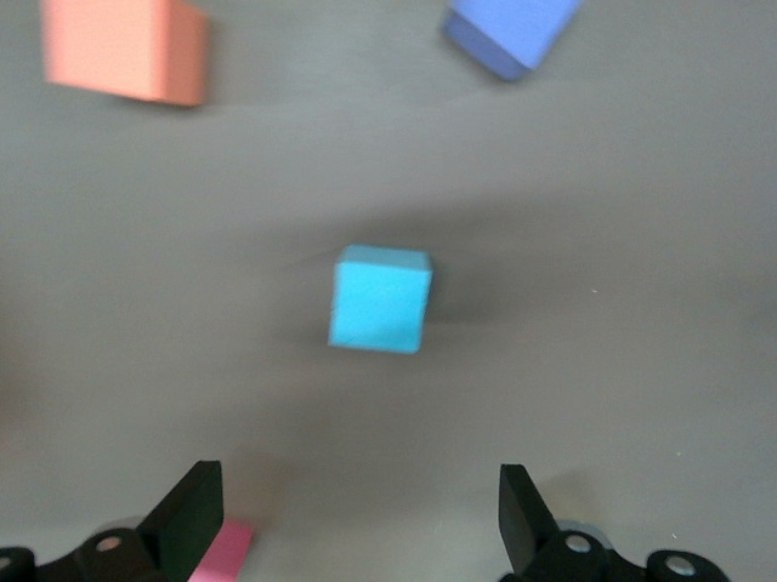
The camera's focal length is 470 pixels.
To increase the gap between the cube near (222, 560) and the sky-blue block near (381, 284) by moving only the cube near (222, 560), do I sweep it left or right in the image?

Left

If this photo were mirrored horizontally, which would appear on the right, the sky-blue block near (381, 284) or the cube near (222, 560)?

The cube

